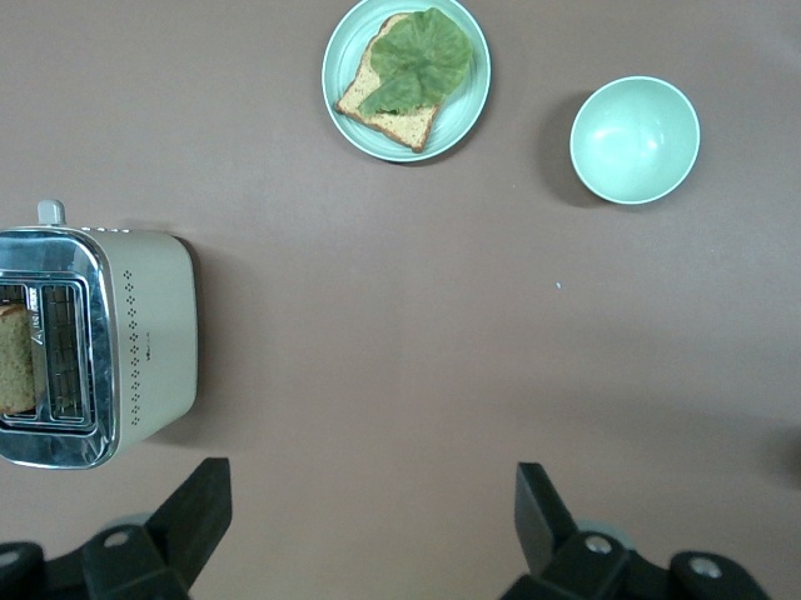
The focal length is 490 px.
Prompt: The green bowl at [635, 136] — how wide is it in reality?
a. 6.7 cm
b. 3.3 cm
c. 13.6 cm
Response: c. 13.6 cm

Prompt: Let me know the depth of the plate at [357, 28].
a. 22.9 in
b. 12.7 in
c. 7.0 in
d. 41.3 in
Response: a. 22.9 in

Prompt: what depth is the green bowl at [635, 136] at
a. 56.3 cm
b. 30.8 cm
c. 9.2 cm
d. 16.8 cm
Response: a. 56.3 cm

